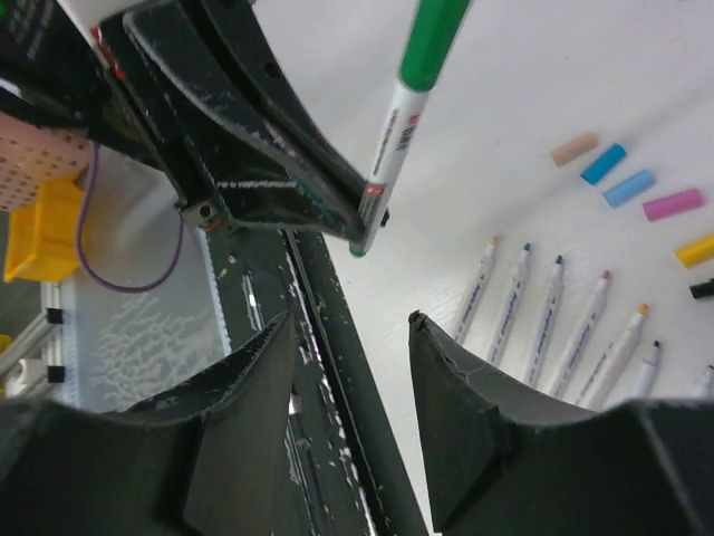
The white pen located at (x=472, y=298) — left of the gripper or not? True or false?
false
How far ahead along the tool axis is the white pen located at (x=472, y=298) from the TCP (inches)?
4.6 inches or so.
